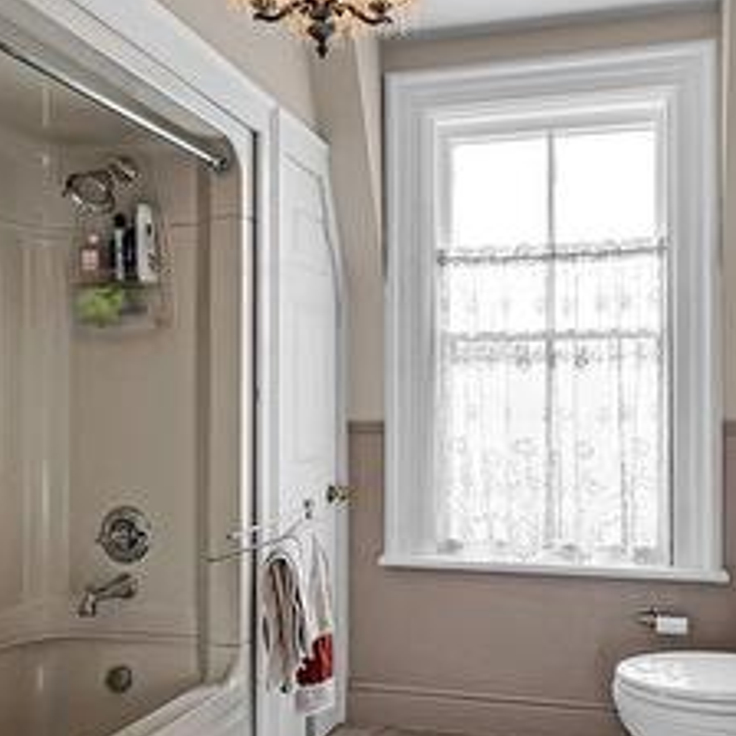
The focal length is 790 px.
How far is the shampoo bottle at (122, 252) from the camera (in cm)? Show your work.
Opposite edges: (122, 211), (122, 283)
Real size ≈ 24.5 cm
Size in pixels = 283 − 211 = 72 px
Depth = focal length × real size ÷ size in pixels = 790 × 24.5 ÷ 72 = 268.8 cm
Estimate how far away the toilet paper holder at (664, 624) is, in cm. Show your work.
Opposite edges: (637, 619), (691, 626)
Real size ≈ 20.5 cm
Size in pixels = √((691 − 637)² + (626 − 619)²) = 54 px
Depth = focal length × real size ÷ size in pixels = 790 × 20.5 ÷ 54 = 299.9 cm
